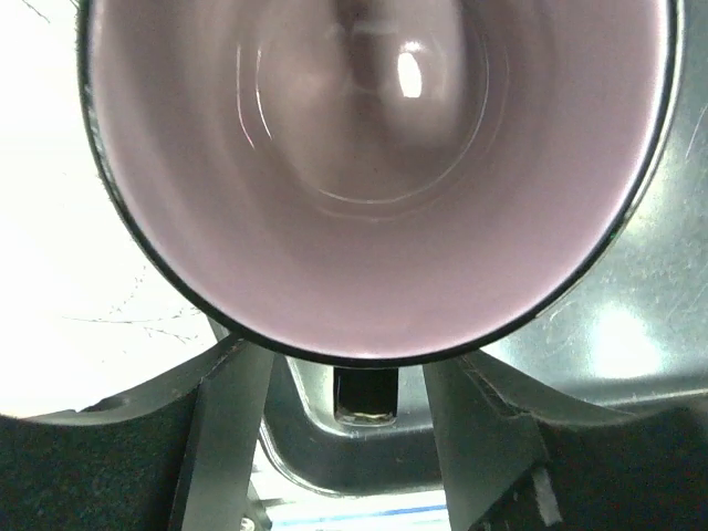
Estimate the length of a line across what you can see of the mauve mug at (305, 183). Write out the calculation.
True size ≈ 8.4 cm
Edge pixels: (106, 183), (639, 183)
Size in the image = 639 - 106 = 533 px
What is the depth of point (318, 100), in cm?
13.8
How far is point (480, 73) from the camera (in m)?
0.130
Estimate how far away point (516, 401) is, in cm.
7.7
